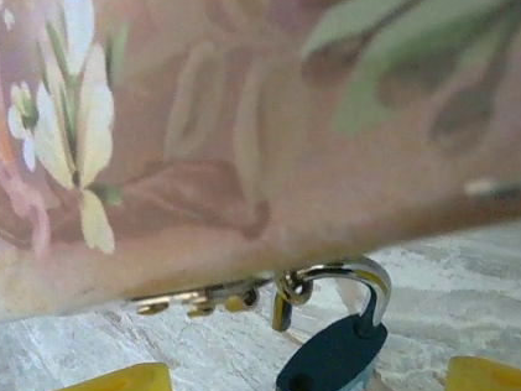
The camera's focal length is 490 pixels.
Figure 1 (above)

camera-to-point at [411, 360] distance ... 13 cm
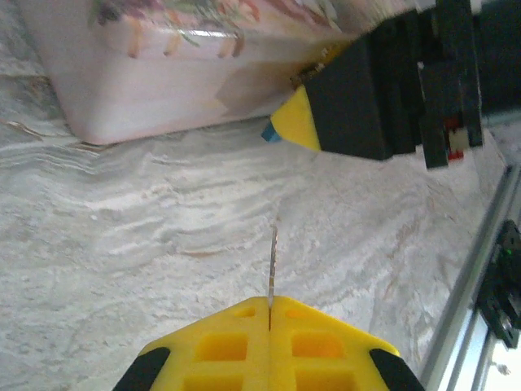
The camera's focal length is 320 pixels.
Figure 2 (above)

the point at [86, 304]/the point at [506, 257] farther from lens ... The point at [506, 257]
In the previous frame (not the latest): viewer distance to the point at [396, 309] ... 13 cm
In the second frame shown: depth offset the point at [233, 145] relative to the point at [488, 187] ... -27 cm
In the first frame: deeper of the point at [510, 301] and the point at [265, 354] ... The point at [265, 354]
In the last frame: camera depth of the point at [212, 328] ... 7 cm
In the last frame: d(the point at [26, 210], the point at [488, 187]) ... 58 cm
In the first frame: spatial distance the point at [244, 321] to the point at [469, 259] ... 10 cm
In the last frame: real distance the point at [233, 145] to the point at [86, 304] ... 13 cm
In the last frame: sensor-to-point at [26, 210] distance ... 14 cm
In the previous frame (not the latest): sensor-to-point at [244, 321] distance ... 19 cm
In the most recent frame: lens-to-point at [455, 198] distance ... 41 cm
